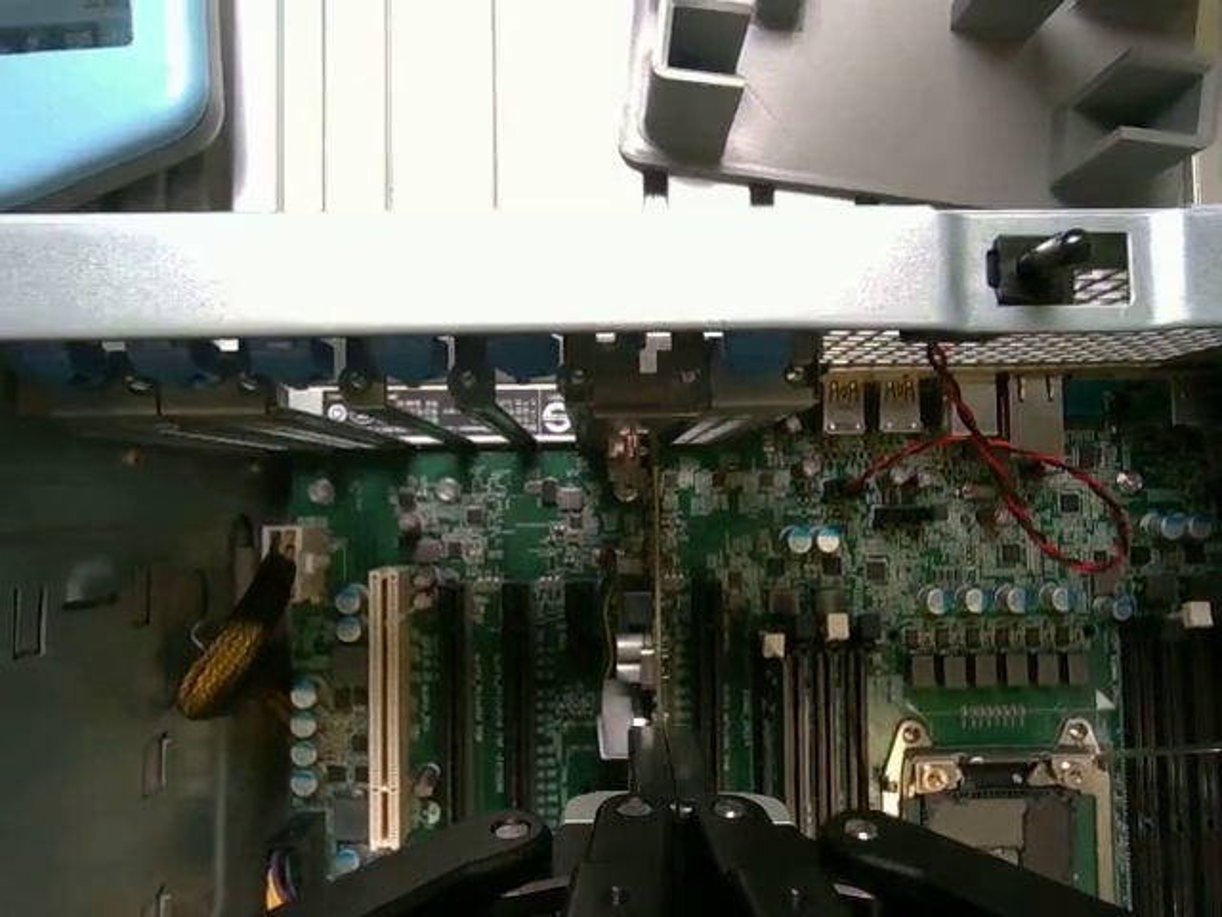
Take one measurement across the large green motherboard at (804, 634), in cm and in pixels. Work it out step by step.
Real size ≈ 27.5 cm
Edge pixels: (293, 615), (1119, 646)
Apparent size = √((1119 − 293)² + (646 − 615)²) = 827 px
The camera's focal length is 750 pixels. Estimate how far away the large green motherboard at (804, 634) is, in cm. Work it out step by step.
Depth = focal length × real size ÷ apparent size = 750 × 27.5 ÷ 827 = 24.9 cm
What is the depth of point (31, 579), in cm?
14.4
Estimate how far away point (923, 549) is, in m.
0.25
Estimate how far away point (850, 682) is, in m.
0.24
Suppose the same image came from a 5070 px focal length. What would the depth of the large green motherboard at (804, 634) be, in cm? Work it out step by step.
Depth = focal length × real size ÷ apparent size = 5070 × 27.5 ÷ 827 = 168.6 cm
